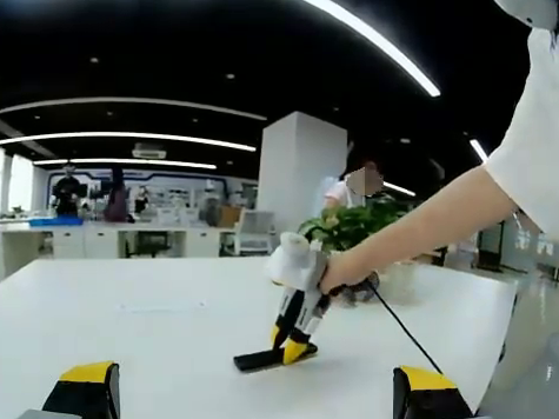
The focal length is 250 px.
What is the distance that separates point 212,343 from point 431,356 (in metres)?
0.436

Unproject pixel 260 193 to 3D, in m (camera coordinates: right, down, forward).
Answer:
(-0.293, -0.251, 3.918)

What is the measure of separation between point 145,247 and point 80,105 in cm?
242.0

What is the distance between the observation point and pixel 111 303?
483 mm

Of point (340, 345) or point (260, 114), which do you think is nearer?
point (340, 345)

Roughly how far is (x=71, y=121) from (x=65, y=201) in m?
1.579

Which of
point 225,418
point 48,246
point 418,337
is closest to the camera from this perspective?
point 225,418

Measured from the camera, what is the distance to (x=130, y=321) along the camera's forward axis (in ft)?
1.361

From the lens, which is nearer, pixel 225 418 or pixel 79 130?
pixel 225 418

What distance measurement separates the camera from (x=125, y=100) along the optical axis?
2729 mm

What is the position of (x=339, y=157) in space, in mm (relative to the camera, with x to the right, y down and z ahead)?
(874, -775, 3511)

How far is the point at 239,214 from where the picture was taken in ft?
10.116

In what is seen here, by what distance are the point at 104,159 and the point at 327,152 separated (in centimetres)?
444.1

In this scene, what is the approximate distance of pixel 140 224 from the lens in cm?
279.3

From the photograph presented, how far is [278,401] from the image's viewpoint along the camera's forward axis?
256 millimetres

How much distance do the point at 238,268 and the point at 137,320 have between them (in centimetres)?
57.6

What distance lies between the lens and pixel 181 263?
98.8 centimetres

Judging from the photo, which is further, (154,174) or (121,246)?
(154,174)

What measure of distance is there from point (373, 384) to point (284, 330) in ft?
0.585

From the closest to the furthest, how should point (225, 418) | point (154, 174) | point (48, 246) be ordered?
point (225, 418), point (48, 246), point (154, 174)

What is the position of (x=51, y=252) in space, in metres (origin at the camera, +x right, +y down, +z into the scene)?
(-2.483, 0.357, 1.832)

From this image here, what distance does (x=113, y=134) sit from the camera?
3.818m

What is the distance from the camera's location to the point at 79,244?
1.897m
